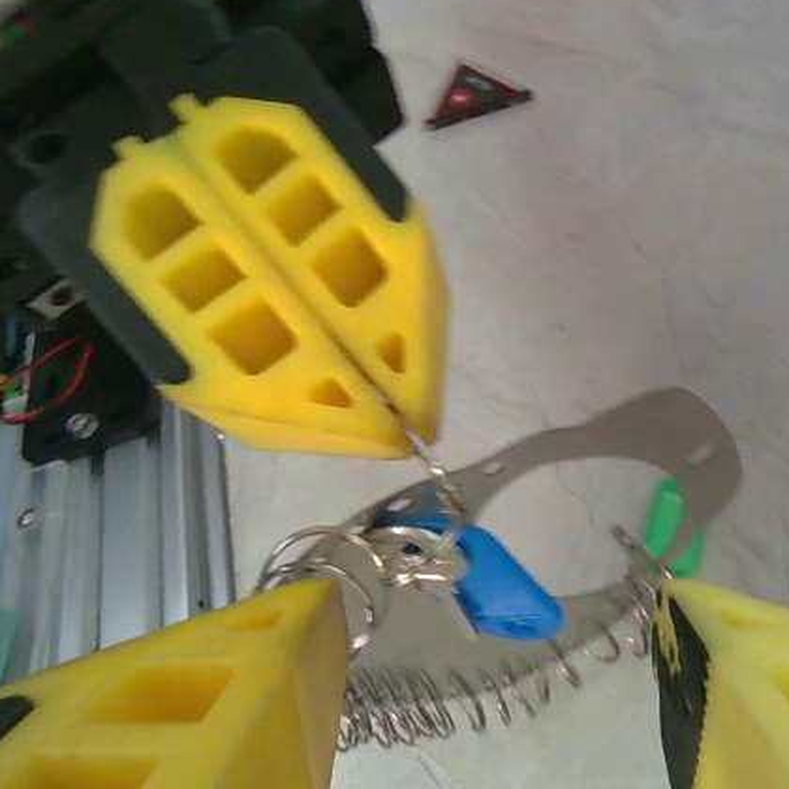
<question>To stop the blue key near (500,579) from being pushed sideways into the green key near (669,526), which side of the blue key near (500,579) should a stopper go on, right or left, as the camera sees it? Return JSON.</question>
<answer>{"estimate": "right"}</answer>
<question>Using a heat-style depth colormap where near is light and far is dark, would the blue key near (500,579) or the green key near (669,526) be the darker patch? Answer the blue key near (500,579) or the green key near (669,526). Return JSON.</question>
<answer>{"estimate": "the green key"}</answer>
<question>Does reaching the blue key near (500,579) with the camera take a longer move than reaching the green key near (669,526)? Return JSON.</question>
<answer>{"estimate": "no"}</answer>
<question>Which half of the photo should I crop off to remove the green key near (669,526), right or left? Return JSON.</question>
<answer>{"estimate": "right"}</answer>
